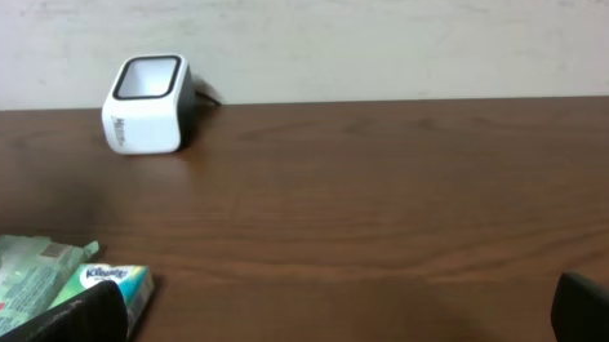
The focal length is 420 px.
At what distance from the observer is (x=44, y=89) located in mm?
639

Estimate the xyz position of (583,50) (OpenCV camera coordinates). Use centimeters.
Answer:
(36.9, -15.9, 52.3)

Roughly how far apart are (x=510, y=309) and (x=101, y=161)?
0.454 metres

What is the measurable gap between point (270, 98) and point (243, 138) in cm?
10.4

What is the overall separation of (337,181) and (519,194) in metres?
0.177

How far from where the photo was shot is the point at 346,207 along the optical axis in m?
0.392

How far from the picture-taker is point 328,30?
0.546 metres

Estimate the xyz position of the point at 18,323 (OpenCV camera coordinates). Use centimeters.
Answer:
(-18.2, 9.7, 27.9)

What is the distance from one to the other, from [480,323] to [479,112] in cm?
33.9

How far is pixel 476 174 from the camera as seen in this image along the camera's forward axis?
0.419 meters

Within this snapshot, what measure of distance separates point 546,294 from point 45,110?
699 mm

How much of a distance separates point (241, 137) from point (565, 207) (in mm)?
365

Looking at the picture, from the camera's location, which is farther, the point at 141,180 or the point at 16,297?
the point at 141,180

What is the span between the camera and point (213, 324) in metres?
0.294

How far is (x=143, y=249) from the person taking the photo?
369 mm

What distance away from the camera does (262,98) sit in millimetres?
608

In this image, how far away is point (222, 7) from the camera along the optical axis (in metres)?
0.545

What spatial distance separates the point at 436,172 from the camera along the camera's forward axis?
0.430 meters

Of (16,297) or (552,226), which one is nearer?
(16,297)

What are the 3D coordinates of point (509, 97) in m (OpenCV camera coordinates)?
(0.288, -0.104, 0.568)

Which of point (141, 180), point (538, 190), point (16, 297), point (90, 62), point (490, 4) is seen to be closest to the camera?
point (16, 297)

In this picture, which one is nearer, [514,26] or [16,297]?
[16,297]

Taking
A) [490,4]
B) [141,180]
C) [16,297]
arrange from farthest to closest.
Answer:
[490,4] → [141,180] → [16,297]
